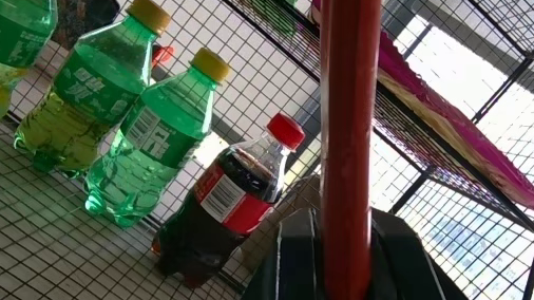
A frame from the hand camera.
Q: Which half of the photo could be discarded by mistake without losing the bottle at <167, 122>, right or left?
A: Right
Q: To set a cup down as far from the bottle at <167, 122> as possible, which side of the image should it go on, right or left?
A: Right
